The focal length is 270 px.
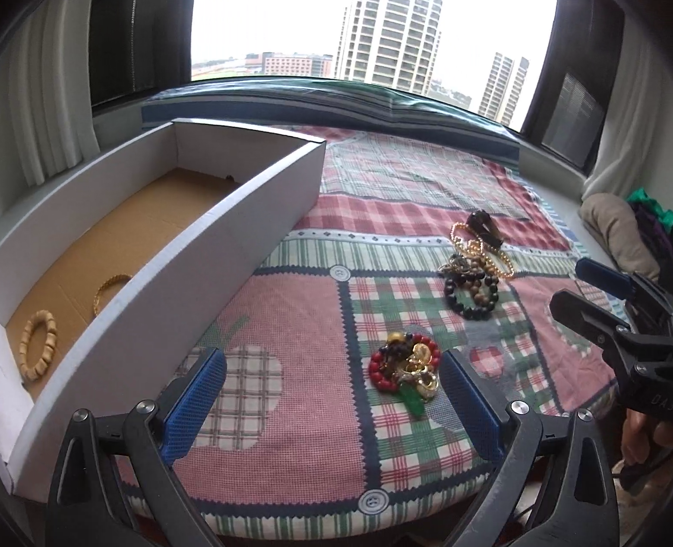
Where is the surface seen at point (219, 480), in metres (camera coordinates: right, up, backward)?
(-0.085, -0.152, -0.138)

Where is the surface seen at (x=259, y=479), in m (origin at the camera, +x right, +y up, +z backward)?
(-0.055, -0.150, -0.146)

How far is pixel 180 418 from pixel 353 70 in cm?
90.4

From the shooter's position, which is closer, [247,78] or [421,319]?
[421,319]

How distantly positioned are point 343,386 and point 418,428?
7.5 centimetres

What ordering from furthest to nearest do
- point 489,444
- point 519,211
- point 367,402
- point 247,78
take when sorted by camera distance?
point 247,78
point 519,211
point 367,402
point 489,444

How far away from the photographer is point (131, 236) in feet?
0.944

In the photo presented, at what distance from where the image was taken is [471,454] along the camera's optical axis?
6.61 inches

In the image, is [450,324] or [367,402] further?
[450,324]

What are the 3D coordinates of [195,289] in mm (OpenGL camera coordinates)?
(-111, -12, -190)

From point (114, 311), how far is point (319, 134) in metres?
0.606

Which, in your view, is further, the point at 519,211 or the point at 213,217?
the point at 519,211

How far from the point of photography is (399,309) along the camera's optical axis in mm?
280

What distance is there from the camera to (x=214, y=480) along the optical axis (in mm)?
137

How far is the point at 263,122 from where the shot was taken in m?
0.597

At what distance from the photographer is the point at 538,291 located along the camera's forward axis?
333 mm

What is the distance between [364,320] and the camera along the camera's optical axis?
0.870 ft

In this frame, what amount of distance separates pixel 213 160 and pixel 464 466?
1.735ft

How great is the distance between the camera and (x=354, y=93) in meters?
0.585

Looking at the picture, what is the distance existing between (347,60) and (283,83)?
9.38 inches

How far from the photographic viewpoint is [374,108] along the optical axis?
2.002 feet

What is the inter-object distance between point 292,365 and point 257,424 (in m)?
0.061

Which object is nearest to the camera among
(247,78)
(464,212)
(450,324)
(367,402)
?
(367,402)
